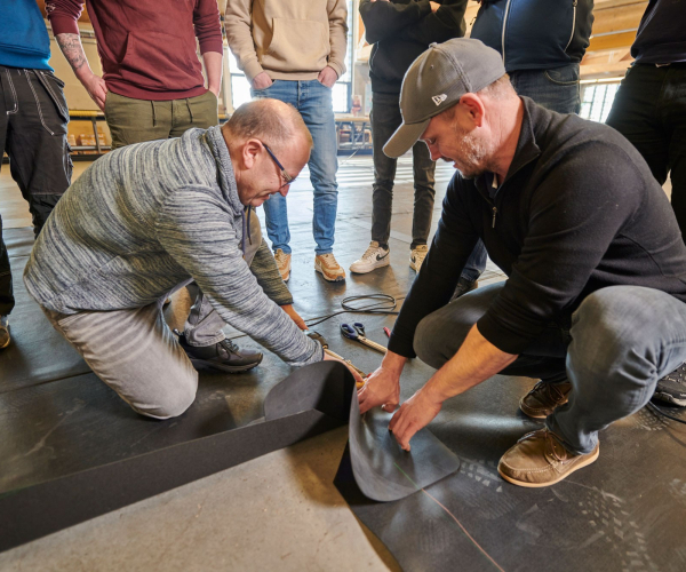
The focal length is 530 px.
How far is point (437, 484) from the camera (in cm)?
128.4
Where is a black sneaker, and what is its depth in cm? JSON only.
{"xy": [221, 356], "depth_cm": 177.7}
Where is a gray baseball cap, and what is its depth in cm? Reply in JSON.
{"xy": [441, 86], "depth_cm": 117.6}
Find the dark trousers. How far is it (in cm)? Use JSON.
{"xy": [388, 174], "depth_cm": 265.6}
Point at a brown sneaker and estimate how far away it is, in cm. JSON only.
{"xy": [541, 460], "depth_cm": 130.1}
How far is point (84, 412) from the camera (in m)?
1.559
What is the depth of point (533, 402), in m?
1.543
